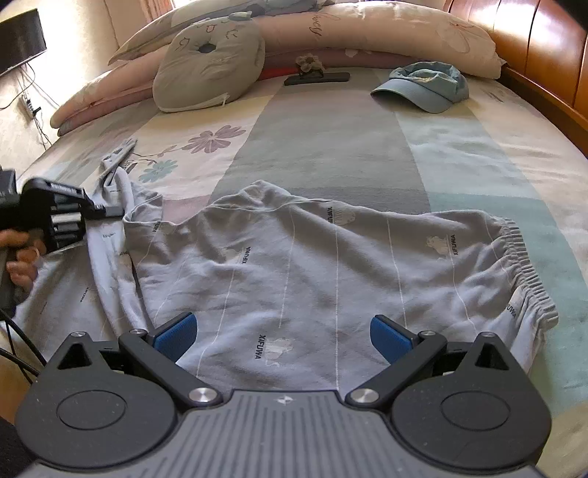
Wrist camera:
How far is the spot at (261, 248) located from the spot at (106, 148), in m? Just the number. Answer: 0.588
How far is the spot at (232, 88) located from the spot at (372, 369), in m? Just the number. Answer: 0.622
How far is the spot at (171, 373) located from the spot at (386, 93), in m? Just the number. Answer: 0.595
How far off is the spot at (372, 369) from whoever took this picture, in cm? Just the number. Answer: 15.8
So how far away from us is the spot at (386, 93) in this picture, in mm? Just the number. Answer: 471
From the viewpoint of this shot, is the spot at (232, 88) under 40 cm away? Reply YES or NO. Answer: NO.
